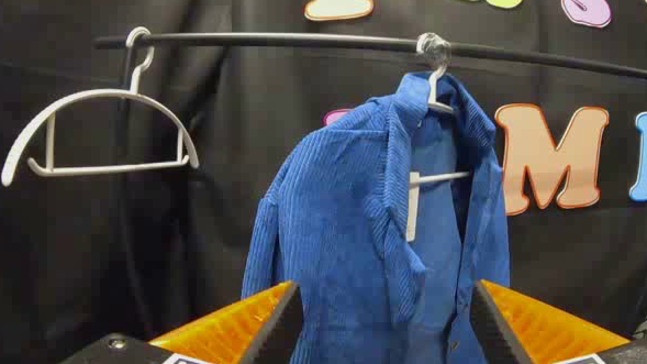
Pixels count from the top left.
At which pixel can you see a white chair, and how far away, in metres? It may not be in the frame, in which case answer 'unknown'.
unknown
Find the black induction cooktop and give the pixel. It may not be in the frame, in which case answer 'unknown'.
unknown
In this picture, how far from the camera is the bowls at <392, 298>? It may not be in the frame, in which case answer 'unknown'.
unknown
At which pixel can you see the black rail, and how far away, in metres? It may not be in the frame, in which case answer 'unknown'.
<390, 45>, 0.355m
is there a blue corduroy shirt here
yes
